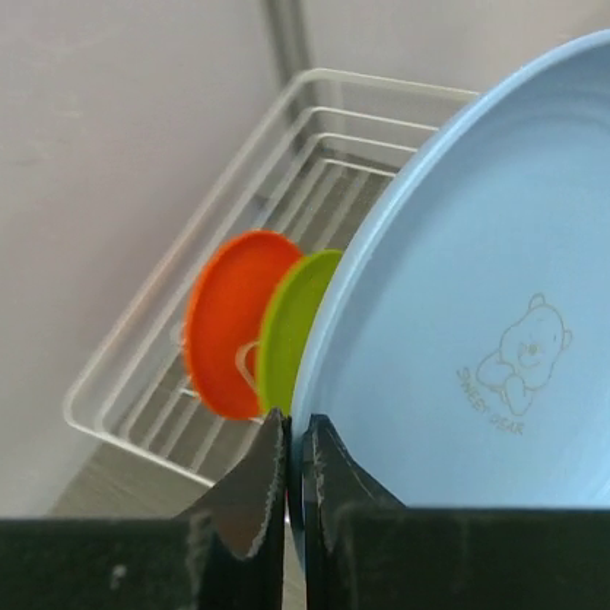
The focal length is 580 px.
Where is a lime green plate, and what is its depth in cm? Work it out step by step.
Pixel: (291, 329)
Edge pixels: (262, 409), (314, 252)
Span in the image = √((314 - 262)² + (409 - 252)²) = 165 px
Actual span ≈ 11.4 cm
Depth = focal length · actual span / span in the image = 580 · 11.4 / 165 = 40.1 cm
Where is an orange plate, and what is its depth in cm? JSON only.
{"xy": [226, 343], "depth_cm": 43.4}
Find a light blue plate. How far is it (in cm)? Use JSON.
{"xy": [561, 292], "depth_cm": 19.0}
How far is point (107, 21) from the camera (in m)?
0.381
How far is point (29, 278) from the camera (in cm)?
41.0
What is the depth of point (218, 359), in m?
0.429
